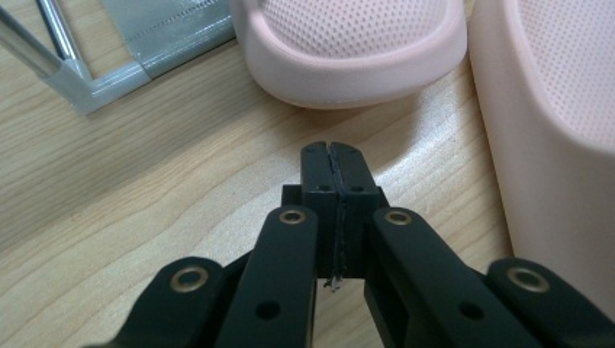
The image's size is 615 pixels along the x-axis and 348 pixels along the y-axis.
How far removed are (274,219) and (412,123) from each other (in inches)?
3.57

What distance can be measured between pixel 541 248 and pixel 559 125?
1.60 inches

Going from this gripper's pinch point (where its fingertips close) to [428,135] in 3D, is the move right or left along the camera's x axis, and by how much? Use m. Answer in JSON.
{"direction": "right", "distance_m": 0.048}

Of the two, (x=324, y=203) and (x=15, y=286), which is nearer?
(x=324, y=203)

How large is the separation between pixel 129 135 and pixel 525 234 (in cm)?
16.6

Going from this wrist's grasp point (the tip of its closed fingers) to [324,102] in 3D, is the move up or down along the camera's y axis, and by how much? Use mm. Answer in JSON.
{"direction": "up", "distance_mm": 21}

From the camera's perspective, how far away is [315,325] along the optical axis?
0.366 ft

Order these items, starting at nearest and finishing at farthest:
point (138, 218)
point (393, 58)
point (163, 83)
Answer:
point (393, 58)
point (138, 218)
point (163, 83)

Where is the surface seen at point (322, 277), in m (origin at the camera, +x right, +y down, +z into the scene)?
(0.004, 0.028, 0.086)

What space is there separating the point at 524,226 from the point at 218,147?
0.123 m

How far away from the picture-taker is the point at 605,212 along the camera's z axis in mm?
85

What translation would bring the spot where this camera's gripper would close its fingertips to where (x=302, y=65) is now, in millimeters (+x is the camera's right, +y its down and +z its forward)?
(-6, -32, -1)

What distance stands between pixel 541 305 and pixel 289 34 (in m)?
0.100

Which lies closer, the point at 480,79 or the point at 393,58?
the point at 393,58

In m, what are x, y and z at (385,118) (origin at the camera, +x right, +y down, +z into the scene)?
(0.035, -0.025, 0.142)

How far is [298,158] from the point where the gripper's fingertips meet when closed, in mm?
30

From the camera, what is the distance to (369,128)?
0.140 m

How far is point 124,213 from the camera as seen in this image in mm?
130

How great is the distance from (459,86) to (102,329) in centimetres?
17.9

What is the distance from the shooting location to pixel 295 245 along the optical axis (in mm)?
67

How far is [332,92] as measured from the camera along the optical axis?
109 millimetres

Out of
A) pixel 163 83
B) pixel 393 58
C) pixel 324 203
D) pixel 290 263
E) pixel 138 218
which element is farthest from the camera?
pixel 163 83

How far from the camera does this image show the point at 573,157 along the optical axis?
0.093 m

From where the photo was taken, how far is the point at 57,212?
131 millimetres

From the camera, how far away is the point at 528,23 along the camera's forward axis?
0.123 metres

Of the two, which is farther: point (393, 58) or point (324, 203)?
point (393, 58)

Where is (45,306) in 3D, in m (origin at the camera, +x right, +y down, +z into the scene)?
(-0.099, 0.050, 0.118)
